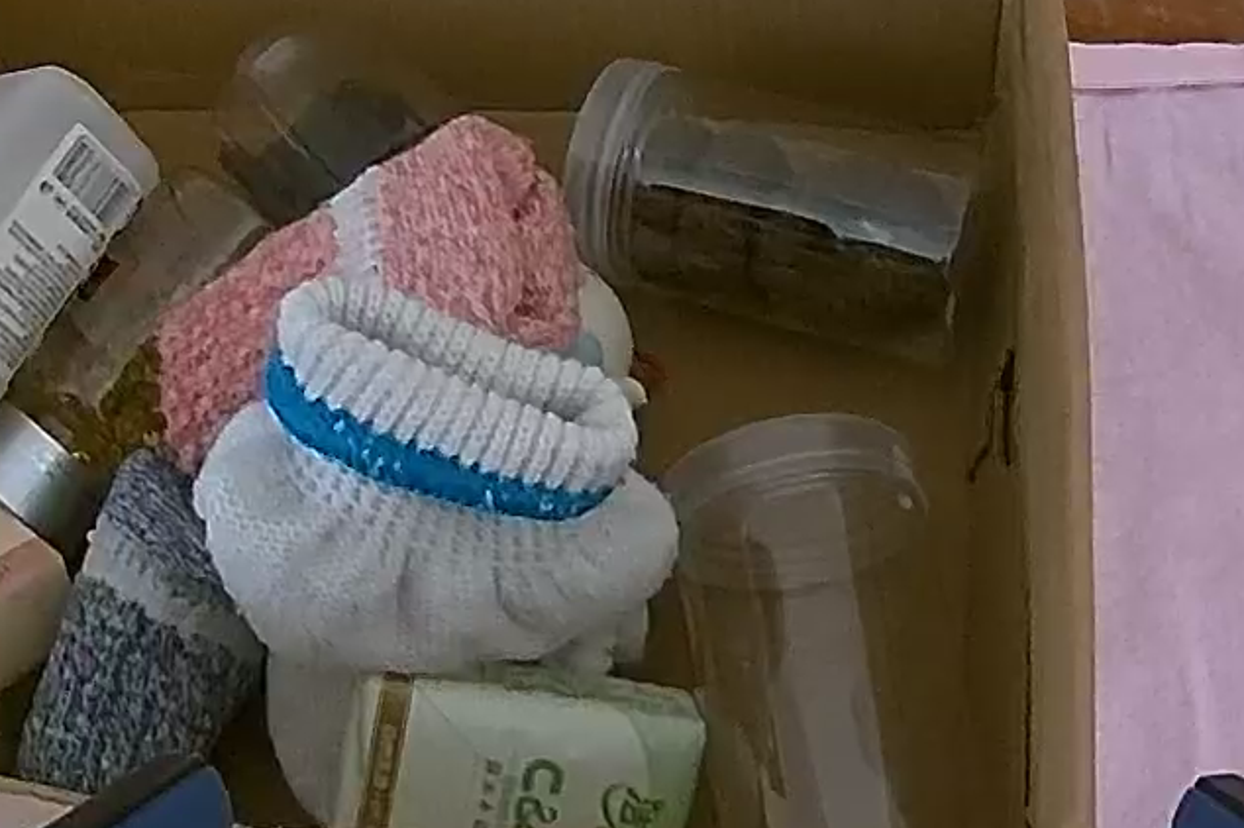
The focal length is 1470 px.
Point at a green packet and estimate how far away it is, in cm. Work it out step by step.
Location: (520, 762)
Opposite edges: (344, 744), (698, 767)
Span in the image = √((698 − 344)² + (767 − 744)²) = 355 px
Actual span ≈ 6.4 cm
Distance from the camera = focal length × actual span ÷ span in the image = 1470 × 6.4 ÷ 355 = 26.5 cm
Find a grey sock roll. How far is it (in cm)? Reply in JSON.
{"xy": [132, 646], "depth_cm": 26.9}
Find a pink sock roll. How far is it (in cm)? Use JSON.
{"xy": [446, 238], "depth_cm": 26.2}
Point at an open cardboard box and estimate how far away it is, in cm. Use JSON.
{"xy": [1042, 197], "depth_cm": 24.6}
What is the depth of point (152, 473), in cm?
28.3
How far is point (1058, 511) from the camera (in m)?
0.21
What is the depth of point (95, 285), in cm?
31.8
